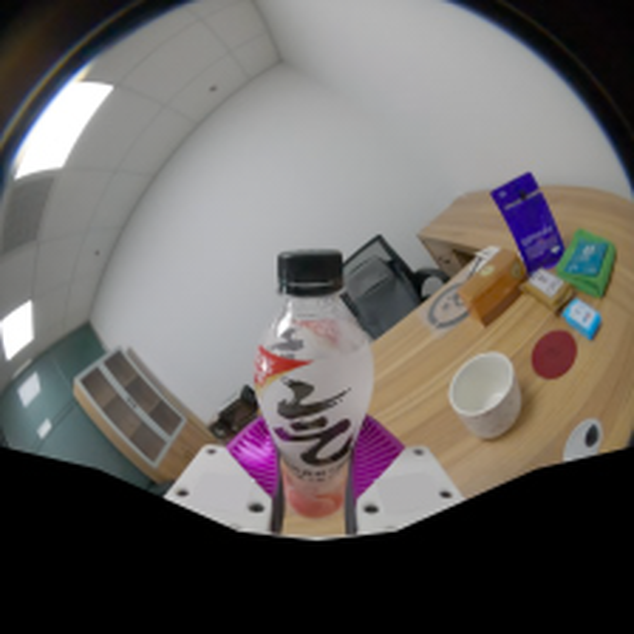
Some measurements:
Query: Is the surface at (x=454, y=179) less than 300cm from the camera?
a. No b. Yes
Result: b
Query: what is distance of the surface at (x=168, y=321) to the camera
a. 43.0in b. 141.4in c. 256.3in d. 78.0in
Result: d
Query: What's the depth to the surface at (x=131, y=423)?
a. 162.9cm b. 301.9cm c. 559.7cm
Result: a
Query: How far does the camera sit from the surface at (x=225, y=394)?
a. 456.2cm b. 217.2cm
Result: b
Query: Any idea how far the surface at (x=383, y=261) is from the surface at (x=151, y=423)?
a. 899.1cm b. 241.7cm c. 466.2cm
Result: b
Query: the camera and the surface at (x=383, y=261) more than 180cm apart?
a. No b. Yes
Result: a
